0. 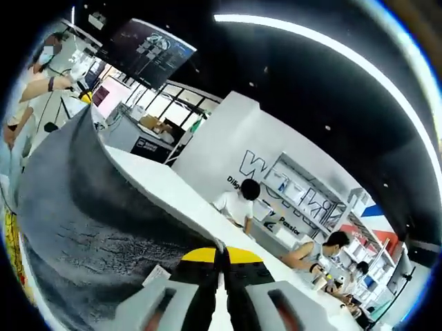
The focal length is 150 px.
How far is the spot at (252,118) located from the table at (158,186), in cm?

Approximately 284 cm.

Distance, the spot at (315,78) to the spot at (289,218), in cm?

approx 276 cm

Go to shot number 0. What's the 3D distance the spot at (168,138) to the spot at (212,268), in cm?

309 cm

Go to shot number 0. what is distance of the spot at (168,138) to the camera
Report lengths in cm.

It's roughly 282 cm from the lens.

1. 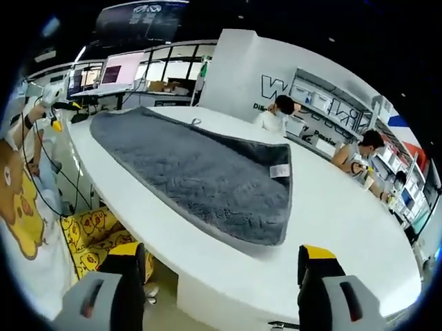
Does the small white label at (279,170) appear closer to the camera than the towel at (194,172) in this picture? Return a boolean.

false

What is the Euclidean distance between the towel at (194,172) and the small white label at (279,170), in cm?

roughly 21 cm

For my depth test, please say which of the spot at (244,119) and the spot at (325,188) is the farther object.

Farther: the spot at (244,119)

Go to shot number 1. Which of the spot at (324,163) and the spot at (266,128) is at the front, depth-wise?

The spot at (324,163), by the look of it.

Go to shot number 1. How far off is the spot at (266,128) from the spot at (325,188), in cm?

That's roughly 130 cm.

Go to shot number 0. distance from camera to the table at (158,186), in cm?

About 80 cm.

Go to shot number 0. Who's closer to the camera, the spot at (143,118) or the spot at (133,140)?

The spot at (133,140), I think.

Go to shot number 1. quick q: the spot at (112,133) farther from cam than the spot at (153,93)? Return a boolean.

false

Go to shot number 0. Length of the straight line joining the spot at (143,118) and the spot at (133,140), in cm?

Roughly 93 cm in a straight line.

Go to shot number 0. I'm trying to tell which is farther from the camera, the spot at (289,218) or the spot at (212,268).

The spot at (289,218).

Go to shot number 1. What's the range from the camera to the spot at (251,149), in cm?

Its depth is about 42 cm.

